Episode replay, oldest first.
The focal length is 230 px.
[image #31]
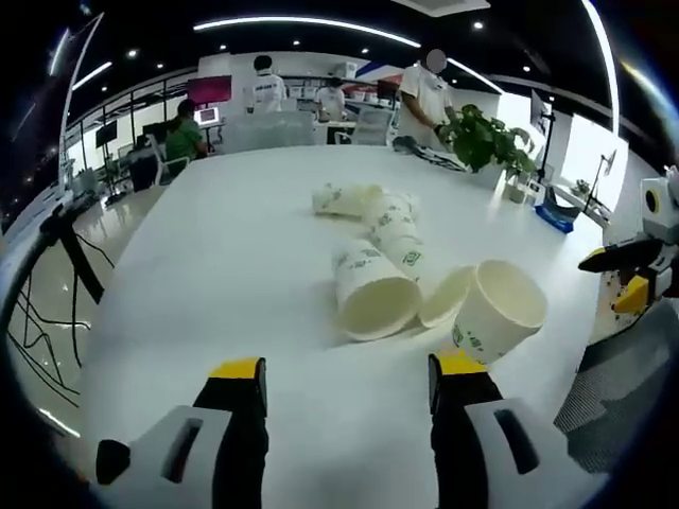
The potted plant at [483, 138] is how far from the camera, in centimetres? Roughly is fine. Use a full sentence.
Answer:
The estimated depth of the potted plant at [483, 138] from the camera is 58 centimeters.
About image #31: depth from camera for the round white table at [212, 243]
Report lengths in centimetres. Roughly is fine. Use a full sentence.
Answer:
The depth at the round white table at [212, 243] is 30 centimeters.
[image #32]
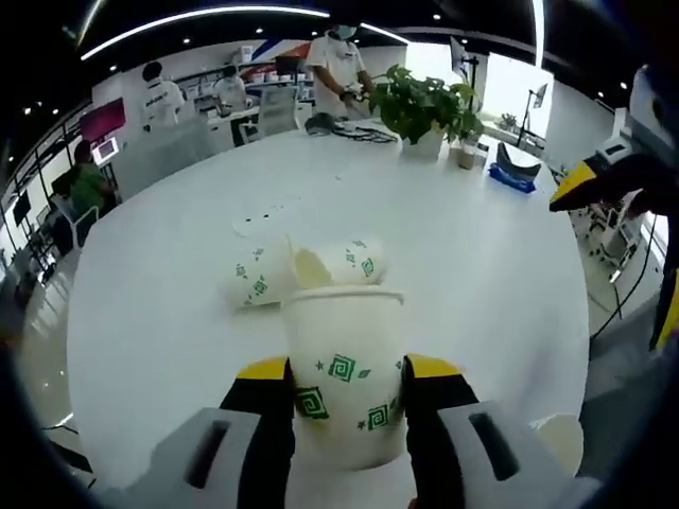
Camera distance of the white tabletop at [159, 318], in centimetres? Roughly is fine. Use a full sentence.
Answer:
Relative to the camera, the white tabletop at [159, 318] sits at a depth of 22 centimeters.
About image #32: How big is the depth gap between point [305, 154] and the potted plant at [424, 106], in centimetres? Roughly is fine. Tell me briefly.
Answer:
Depth-wise, point [305, 154] exceeds the potted plant at [424, 106] by 17 centimeters.
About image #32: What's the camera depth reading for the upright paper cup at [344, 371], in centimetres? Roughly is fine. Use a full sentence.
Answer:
From the lens, the upright paper cup at [344, 371] is about 8 centimeters away.
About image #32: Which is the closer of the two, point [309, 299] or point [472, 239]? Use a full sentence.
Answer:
Of point [309, 299] and point [472, 239], nearest the camera position is point [309, 299].
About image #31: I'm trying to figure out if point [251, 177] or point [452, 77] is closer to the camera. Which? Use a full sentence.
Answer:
Of the two, point [251, 177] and point [452, 77], the one nearest the camera is point [251, 177].
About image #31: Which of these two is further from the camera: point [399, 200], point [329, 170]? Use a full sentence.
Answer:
Of point [399, 200] and point [329, 170], the more distant from the viewpoint is point [329, 170].
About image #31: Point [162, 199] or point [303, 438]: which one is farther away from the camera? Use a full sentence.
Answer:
Depth comparison of point [162, 199] and point [303, 438]: the farther is point [162, 199].
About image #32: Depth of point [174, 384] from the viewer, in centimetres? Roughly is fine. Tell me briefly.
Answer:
The camera is separated from point [174, 384] by 16 centimeters.
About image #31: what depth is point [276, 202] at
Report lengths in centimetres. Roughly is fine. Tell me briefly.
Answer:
Point [276, 202] lies at roughly 43 centimeters from the camera.
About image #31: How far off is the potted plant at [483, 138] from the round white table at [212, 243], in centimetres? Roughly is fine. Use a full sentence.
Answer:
The segment joining the round white table at [212, 243] and the potted plant at [483, 138] has a length of 82 centimeters.
